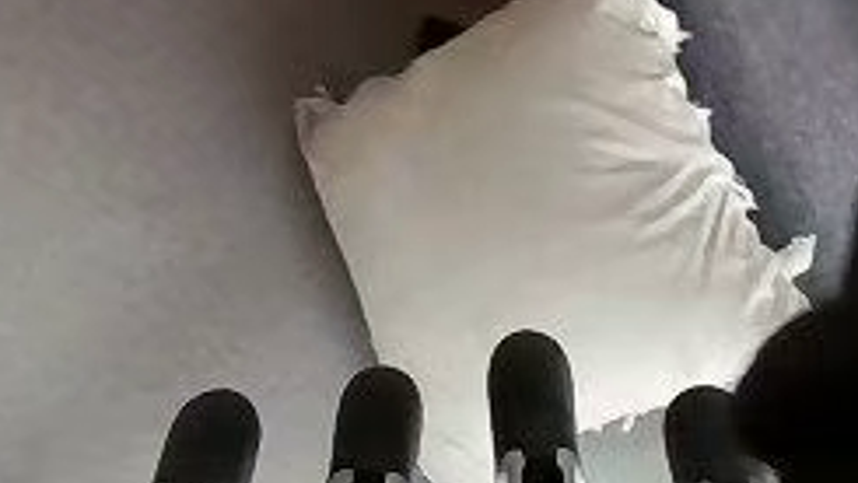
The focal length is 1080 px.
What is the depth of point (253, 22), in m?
1.16
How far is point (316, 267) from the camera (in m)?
1.08
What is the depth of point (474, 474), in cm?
102.9
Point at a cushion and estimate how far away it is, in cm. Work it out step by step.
Location: (534, 180)
Edges: (453, 42), (644, 412)
Size in pixels = sqrt((644 - 453)^2 + (412 - 42)^2) = 416 px
True size: about 37.4 cm
Distance from the camera = focal length * true size / size in pixels = 1080 * 37.4 / 416 = 97.1 cm
